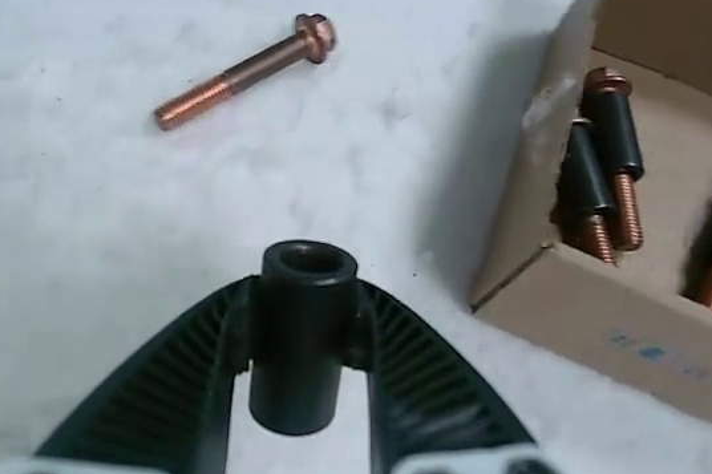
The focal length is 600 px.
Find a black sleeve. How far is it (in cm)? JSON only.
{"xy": [299, 344], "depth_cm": 12.0}
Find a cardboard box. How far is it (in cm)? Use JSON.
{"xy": [621, 311], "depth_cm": 16.1}
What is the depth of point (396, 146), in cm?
22.6
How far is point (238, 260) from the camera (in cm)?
19.6
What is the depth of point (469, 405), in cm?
9.3
